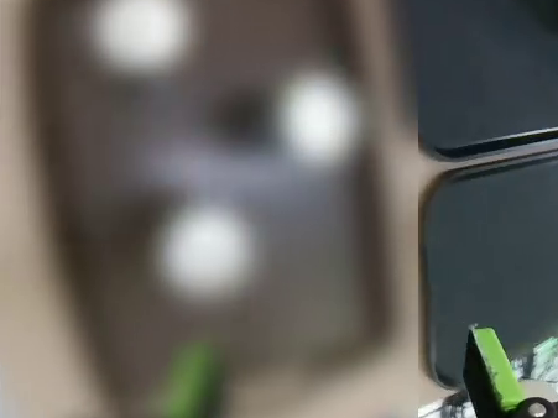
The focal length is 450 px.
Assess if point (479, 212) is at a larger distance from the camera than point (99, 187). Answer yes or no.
Yes
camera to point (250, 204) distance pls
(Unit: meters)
0.381 meters.
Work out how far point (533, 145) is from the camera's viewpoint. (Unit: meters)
Estimated at 0.494 meters.
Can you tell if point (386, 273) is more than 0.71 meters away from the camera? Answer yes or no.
No
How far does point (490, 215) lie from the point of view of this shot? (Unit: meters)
0.478 meters from the camera.
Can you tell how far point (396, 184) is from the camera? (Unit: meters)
0.430 meters, roughly.
